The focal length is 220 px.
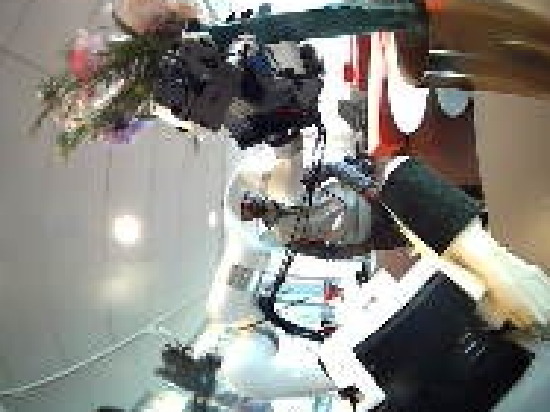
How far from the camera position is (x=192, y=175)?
2.792 meters

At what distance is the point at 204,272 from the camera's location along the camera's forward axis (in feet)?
10.810

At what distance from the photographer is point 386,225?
1064mm

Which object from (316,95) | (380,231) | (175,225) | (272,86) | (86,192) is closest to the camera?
(272,86)

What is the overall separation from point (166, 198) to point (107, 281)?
3.502 feet

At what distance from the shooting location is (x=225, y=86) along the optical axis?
17.2 centimetres

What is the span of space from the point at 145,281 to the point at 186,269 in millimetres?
748

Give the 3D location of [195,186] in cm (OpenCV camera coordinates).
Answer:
(-106.8, -23.5, 288.4)

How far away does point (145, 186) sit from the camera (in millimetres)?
2006

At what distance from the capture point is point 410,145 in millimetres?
2374

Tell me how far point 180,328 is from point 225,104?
3368mm

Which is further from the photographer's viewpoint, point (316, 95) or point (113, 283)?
point (113, 283)

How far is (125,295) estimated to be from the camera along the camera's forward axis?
1.828 m

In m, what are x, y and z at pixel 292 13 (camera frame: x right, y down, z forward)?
(0.017, -0.166, 0.148)

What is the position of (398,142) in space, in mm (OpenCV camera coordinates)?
(1574, -746, 2513)

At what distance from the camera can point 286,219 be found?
1.279 m

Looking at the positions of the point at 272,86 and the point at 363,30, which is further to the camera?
the point at 272,86

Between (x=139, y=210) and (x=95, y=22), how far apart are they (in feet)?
5.846

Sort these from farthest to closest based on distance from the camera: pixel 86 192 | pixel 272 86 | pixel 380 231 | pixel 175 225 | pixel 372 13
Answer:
pixel 175 225 → pixel 86 192 → pixel 380 231 → pixel 272 86 → pixel 372 13

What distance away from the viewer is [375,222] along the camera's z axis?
42.74 inches

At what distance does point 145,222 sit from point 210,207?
1.299m

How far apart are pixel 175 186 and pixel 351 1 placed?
2646 millimetres
